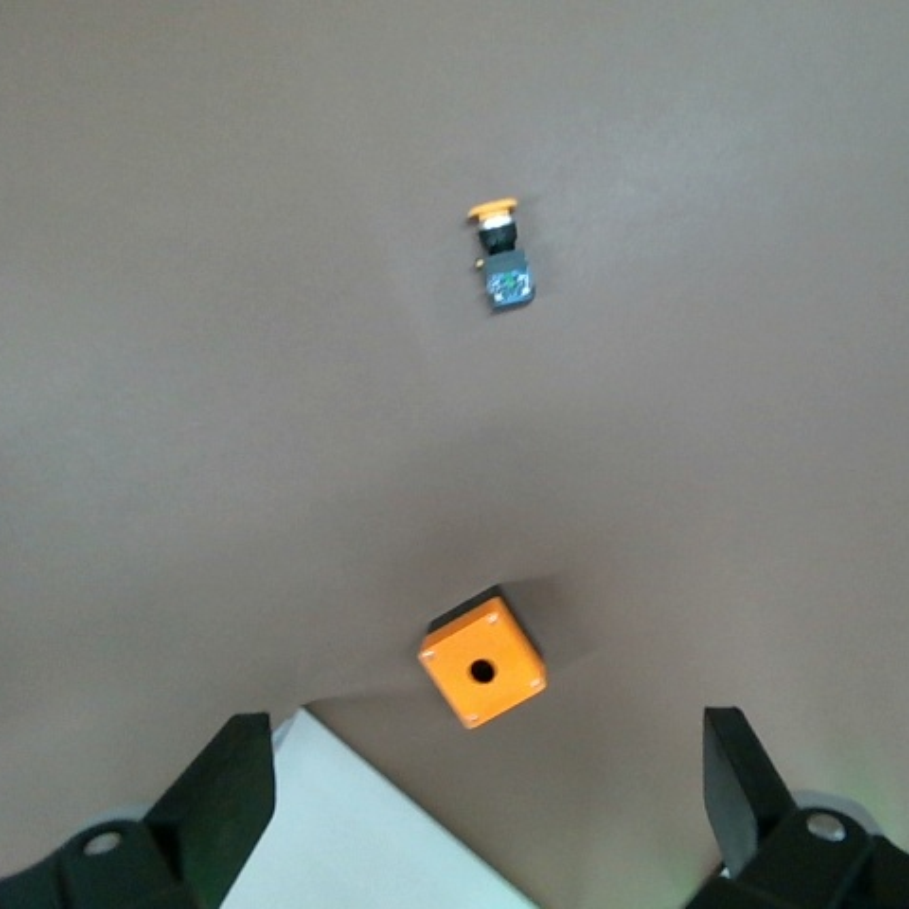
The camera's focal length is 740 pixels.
- With 16 cm more along my pointing direction, would I still be short of the small orange cube box seen at <480, 658>? Yes or no?
- yes
- Which way to the small orange cube box seen at <480, 658> from the tool tip, left or right?
- left
